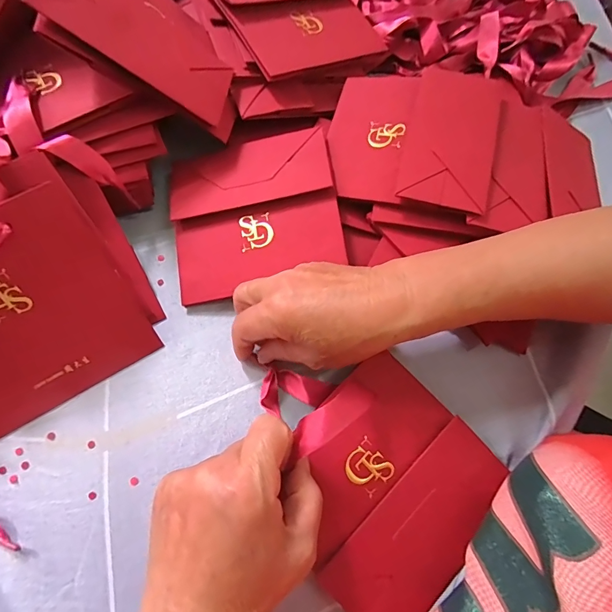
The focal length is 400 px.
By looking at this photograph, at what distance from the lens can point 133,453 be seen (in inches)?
11.48

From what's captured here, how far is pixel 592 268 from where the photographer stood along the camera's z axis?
0.236m

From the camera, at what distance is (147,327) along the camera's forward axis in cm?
31.6

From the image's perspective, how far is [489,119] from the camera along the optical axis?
33.6cm

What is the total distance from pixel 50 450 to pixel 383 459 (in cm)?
24.1

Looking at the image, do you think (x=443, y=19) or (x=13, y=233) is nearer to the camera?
(x=13, y=233)

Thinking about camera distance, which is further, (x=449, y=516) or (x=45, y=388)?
(x=45, y=388)

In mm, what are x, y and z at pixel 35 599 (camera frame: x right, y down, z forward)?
(-175, 189, 258)

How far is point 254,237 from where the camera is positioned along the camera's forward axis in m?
0.330

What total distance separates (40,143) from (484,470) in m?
0.394

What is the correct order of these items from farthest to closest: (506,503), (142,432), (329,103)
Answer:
(329,103)
(142,432)
(506,503)

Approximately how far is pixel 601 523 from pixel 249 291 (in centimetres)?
23.6

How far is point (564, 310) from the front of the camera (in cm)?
25.4

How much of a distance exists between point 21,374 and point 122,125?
20.4 cm

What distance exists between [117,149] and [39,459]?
0.243 metres

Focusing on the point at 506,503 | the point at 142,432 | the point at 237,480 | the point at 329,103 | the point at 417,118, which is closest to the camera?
the point at 237,480

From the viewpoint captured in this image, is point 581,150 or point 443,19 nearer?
point 581,150

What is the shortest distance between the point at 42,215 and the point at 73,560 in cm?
23.3

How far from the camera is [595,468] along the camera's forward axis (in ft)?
0.710

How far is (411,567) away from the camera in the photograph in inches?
9.92

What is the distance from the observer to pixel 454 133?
329 mm

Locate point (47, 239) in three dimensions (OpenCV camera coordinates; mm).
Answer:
(-176, -45, 273)

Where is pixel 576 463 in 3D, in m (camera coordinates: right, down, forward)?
(0.152, 0.088, 0.224)
